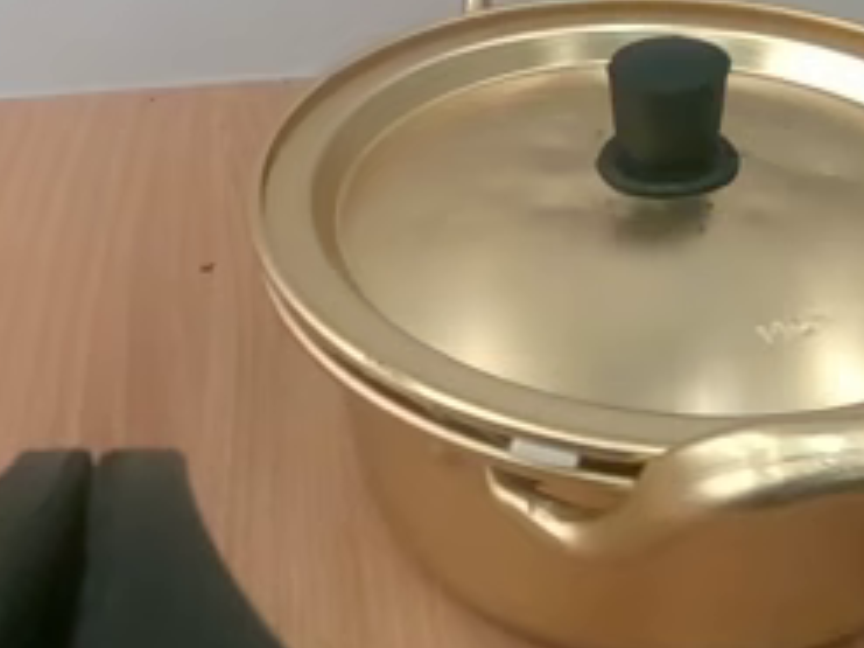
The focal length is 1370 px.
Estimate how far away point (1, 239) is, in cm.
42.6
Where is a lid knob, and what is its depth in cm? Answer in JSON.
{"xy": [669, 82], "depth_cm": 26.3}
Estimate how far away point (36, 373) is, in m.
0.367
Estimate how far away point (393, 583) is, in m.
0.292
